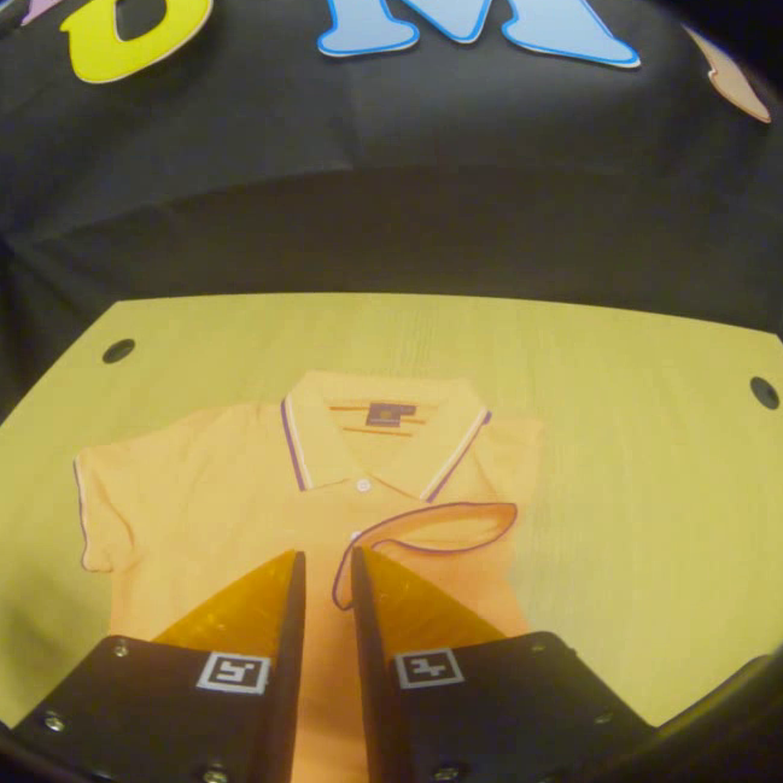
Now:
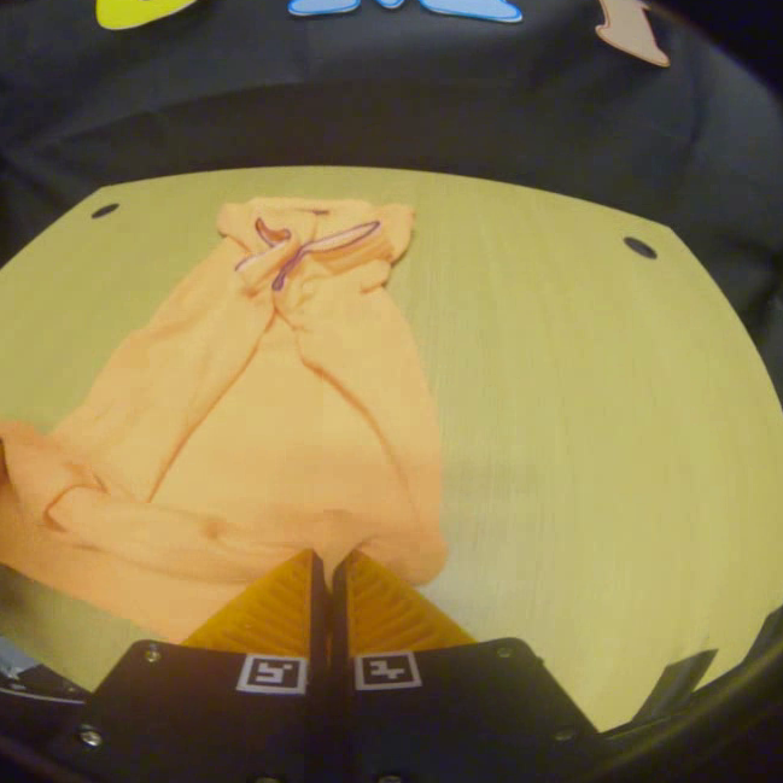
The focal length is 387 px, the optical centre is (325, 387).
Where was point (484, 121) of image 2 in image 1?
[600, 225]
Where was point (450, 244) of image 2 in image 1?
[591, 467]
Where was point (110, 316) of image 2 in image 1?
[129, 587]
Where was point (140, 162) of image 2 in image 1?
[159, 273]
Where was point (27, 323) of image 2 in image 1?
[29, 548]
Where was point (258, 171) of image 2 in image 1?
[309, 297]
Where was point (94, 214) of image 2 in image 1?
[105, 355]
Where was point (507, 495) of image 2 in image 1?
out of view
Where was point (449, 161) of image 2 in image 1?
[555, 281]
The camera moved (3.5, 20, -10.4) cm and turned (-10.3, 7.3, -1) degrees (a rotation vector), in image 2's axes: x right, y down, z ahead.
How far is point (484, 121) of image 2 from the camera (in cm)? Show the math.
Match in image 1: (600, 225)
Lens distortion: too large to triangulate
Depth by eye ≈ 42.5 cm
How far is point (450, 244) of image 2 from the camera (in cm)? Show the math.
Match in image 1: (591, 467)
Lens distortion: too large to triangulate
Depth by eye ≈ 37.5 cm
